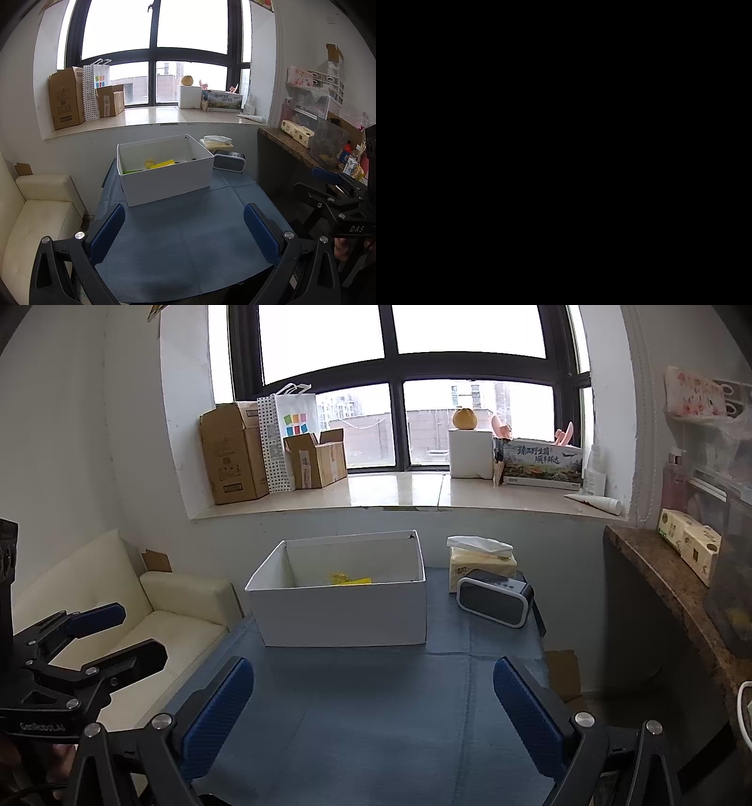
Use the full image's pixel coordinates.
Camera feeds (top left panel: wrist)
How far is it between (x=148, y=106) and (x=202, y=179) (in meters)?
0.918

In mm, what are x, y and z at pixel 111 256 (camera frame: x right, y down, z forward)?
(-176, 222, 255)

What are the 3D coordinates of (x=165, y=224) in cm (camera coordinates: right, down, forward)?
(-5.4, 16.5, 35.8)

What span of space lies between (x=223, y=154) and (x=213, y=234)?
1.066 ft

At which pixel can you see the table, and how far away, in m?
(188,246), 0.304 m

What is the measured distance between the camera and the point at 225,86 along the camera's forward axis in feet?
3.945

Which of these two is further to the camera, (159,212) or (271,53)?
(271,53)

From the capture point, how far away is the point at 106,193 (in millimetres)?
435

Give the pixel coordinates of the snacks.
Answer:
(160, 164)

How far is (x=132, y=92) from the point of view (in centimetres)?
107.1

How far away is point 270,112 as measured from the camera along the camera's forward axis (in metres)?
0.783

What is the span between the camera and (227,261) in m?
0.267

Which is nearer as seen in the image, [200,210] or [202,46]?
[200,210]

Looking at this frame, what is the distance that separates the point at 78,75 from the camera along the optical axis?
592 millimetres

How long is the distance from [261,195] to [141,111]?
892mm

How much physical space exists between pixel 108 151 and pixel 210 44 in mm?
1189

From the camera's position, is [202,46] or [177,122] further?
[202,46]

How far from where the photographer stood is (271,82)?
70.1 cm

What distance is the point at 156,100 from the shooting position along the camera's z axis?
115.8 centimetres

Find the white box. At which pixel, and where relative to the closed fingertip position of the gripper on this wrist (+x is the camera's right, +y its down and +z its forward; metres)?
(164, 185), offset (-0.059, 0.031, 0.279)
